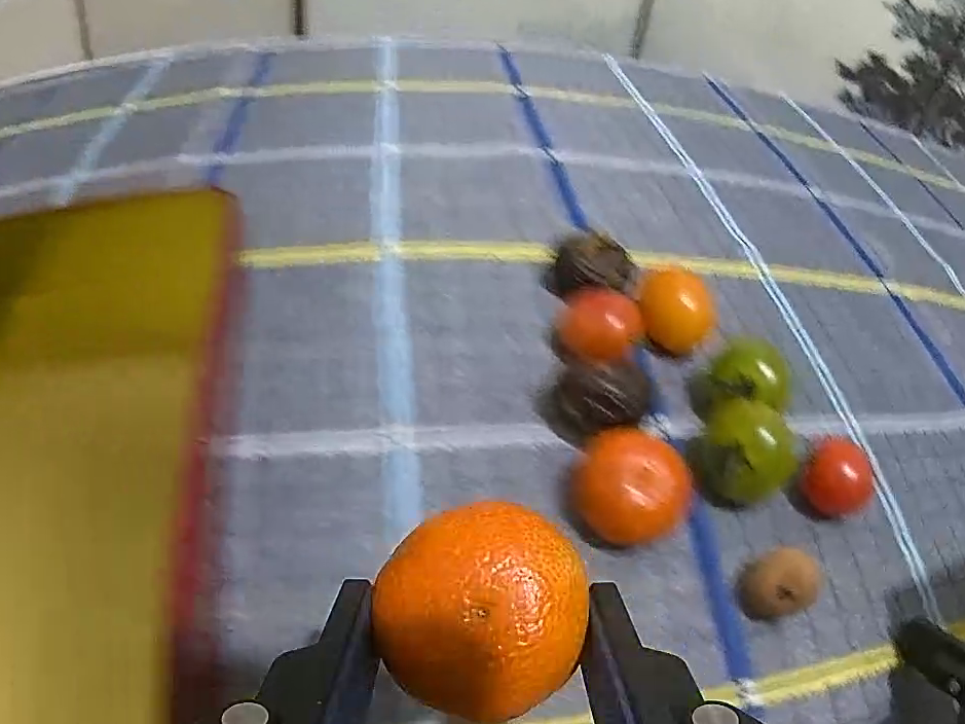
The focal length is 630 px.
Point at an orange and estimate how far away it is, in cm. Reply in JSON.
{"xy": [479, 609], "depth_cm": 9.9}
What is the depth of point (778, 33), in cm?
72.5
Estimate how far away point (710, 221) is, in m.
0.348
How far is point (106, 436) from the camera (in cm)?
21.4
